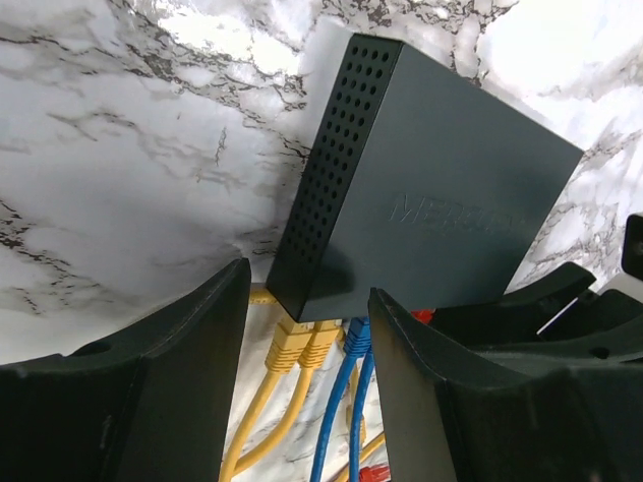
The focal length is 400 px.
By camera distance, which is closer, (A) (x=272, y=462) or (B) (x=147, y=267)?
(B) (x=147, y=267)

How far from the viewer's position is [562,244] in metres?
0.33

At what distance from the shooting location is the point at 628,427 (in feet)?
0.10

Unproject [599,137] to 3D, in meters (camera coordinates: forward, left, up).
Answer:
(0.276, -0.195, 0.072)

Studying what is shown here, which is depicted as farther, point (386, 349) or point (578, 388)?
point (386, 349)

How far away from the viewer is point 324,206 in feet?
0.45

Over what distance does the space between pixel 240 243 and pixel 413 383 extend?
0.297 ft

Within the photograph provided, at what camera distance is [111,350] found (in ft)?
0.26

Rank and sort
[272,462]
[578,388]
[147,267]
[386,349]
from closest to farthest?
[578,388]
[386,349]
[147,267]
[272,462]

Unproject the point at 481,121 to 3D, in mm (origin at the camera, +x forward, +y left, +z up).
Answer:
(152, -61, 46)

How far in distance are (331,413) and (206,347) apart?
0.437ft

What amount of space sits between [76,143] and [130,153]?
1.3cm

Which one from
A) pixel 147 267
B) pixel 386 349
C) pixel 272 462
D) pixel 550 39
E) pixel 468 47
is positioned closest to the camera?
pixel 386 349

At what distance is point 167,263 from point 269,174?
4.6 centimetres

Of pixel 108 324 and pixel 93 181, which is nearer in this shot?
pixel 93 181

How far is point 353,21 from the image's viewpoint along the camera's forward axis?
5.12 inches

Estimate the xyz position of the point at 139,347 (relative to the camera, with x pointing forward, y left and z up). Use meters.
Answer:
(0.082, 0.038, -0.022)

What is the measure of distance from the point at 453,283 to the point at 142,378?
0.17 m

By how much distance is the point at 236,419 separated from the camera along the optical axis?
196mm

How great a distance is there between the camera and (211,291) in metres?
0.12

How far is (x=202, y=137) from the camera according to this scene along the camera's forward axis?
0.396 feet

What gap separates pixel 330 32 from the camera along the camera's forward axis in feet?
0.42

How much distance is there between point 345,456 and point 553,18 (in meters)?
0.30
